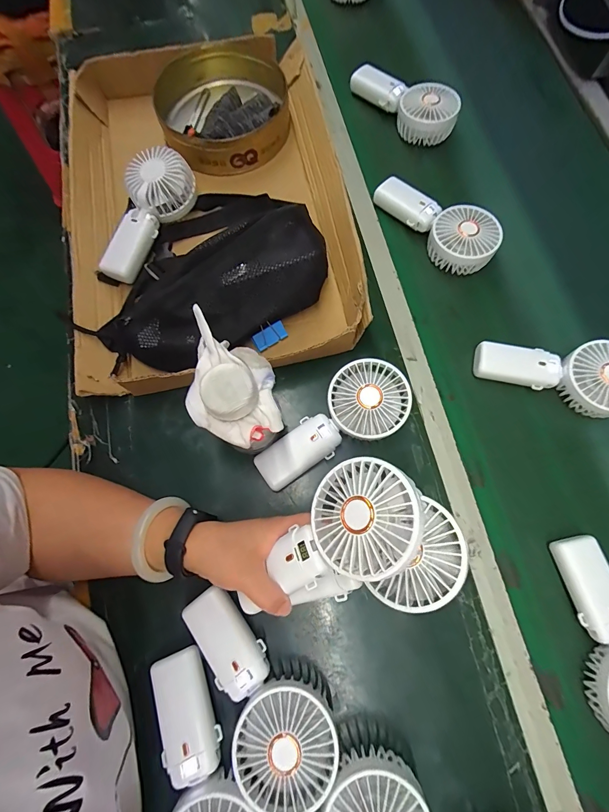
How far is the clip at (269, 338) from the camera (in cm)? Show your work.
Edges: (253, 345), (284, 327)
Physical span: about 4.4 cm
Span in pixels = sqrt((284 - 253)^2 + (345 - 327)^2) = 36 px
Focal length: about 350 px
Depth = focal length * physical span / span in pixels = 350 * 4.4 / 36 = 42.8 cm
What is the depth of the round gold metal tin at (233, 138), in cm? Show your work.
Edges: (155, 112), (290, 112)
Physical span: about 20.0 cm
Span in pixels = 290 - 155 = 135 px
Depth = focal length * physical span / span in pixels = 350 * 20.0 / 135 = 51.9 cm
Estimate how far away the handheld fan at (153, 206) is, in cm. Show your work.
Edges: (168, 146), (127, 285)
Physical span: about 18.8 cm
Span in pixels = sqrt((168 - 127)^2 + (285 - 146)^2) = 145 px
Depth = focal length * physical span / span in pixels = 350 * 18.8 / 145 = 45.4 cm
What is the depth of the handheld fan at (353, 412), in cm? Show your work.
Edges: (253, 460), (408, 381)
Physical span: about 19.2 cm
Span in pixels = sqrt((408 - 253)^2 + (460 - 381)^2) = 174 px
Depth = focal length * physical span / span in pixels = 350 * 19.2 / 174 = 38.6 cm
